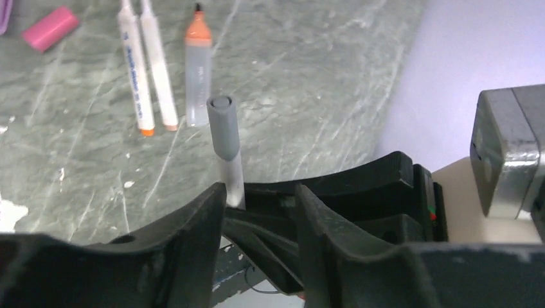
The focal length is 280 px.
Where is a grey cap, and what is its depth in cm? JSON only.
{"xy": [220, 105], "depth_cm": 11.2}
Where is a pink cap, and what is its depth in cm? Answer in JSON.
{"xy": [59, 22], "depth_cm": 16.7}
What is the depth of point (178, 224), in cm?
8.8
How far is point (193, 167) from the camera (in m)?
0.29
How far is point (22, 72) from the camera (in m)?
0.17
